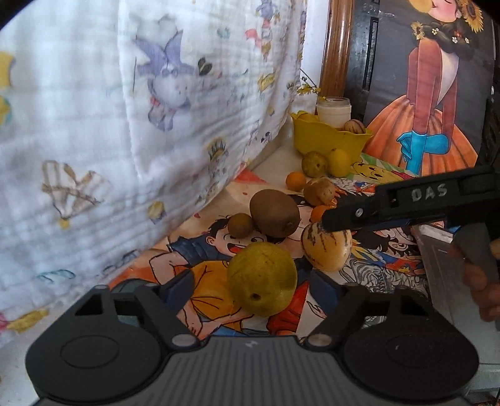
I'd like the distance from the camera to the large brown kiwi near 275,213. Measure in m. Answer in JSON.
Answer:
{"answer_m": 0.237}
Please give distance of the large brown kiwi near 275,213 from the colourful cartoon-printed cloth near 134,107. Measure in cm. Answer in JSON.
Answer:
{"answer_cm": 17.0}
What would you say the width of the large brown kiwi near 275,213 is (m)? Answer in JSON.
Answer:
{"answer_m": 0.049}
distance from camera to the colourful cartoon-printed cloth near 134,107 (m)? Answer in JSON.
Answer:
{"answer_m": 0.101}
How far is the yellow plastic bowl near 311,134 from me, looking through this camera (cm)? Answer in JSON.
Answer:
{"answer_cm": 47.0}
